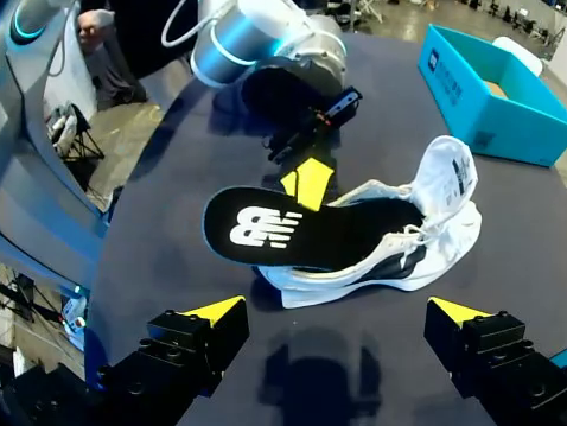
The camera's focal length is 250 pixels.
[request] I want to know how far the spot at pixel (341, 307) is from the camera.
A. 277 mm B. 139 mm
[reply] A
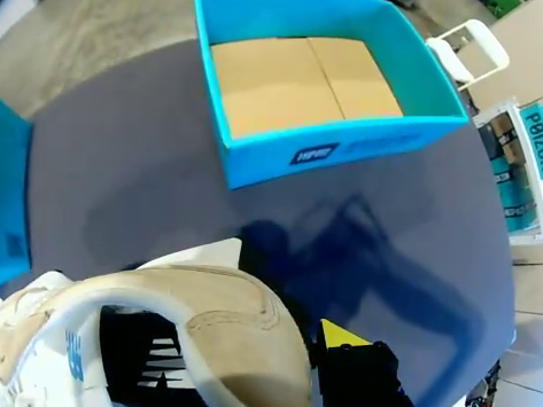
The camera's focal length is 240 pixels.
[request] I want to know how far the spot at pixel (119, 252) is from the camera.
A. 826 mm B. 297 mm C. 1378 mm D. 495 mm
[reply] B
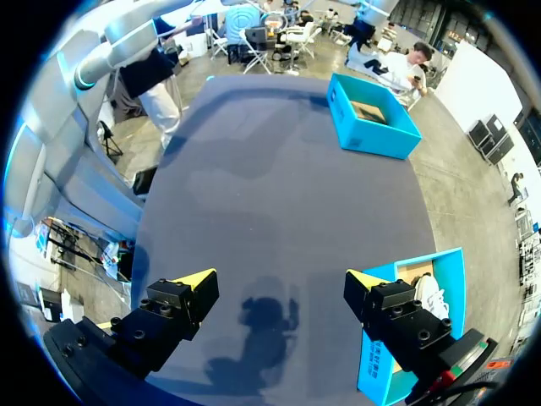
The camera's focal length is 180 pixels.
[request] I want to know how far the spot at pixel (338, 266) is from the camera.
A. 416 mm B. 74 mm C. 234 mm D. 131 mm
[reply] A
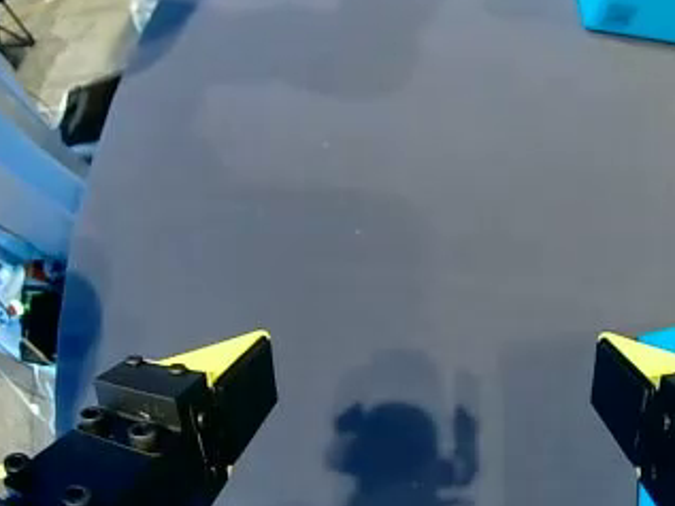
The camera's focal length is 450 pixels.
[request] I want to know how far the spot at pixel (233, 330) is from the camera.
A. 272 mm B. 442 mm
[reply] B
